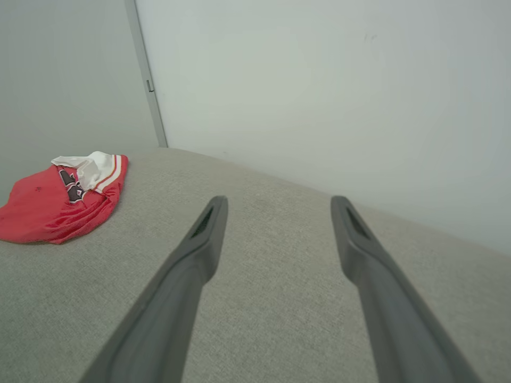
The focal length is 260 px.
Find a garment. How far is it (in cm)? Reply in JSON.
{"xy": [42, 209], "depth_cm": 36.5}
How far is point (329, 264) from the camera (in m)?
0.31
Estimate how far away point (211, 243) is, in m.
0.09
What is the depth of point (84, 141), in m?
0.70
